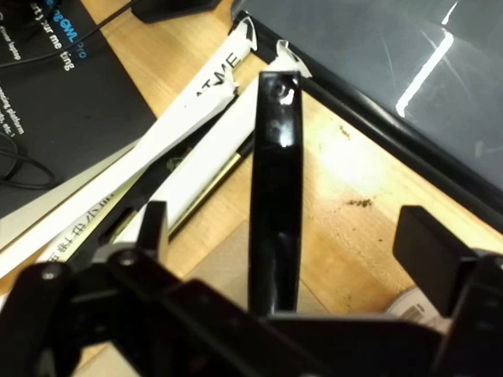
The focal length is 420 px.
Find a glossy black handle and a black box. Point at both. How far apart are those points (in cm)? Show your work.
Glossy black handle: at (276, 183), depth ~ 16.6 cm
Black box: at (41, 97), depth ~ 27.8 cm
Gap in the image plane ~ 14.8 cm
Depth gap = 27.8 - 16.6 = 11.2 cm
Straight-line distance = sqrt(gap in the image plane**2 + depth gap**2) = sqrt(14.8**2 + 11.2**2) = 18.6 cm
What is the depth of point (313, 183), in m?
0.240
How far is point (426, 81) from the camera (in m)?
0.220
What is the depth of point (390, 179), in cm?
22.8
